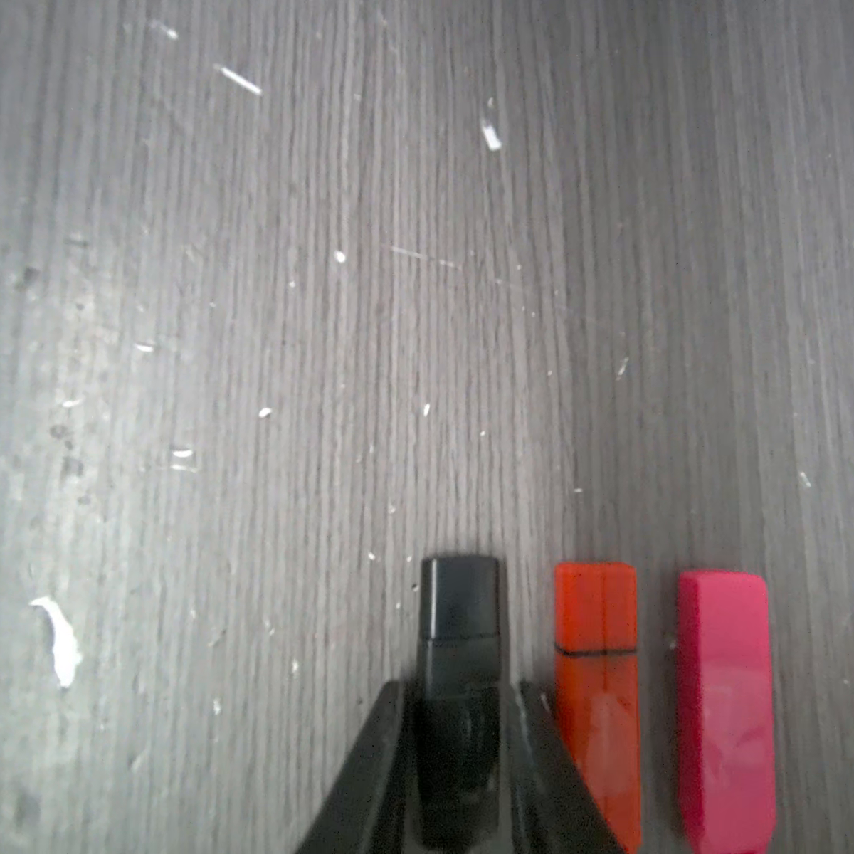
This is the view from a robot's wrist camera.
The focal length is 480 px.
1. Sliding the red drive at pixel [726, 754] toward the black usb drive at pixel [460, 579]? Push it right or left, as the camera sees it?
left
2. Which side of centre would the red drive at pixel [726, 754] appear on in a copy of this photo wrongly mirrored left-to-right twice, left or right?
right
